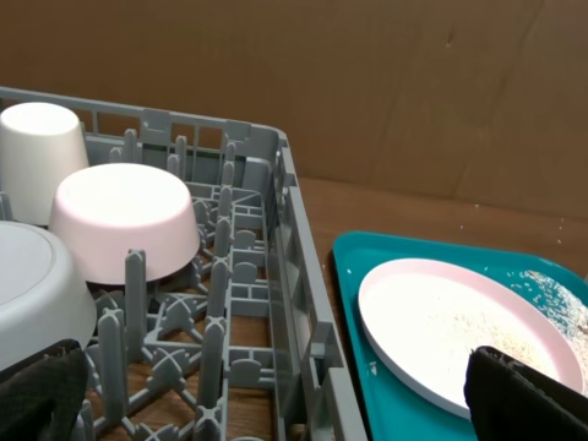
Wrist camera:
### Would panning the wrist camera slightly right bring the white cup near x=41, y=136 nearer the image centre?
No.

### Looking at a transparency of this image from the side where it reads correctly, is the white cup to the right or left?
Left.

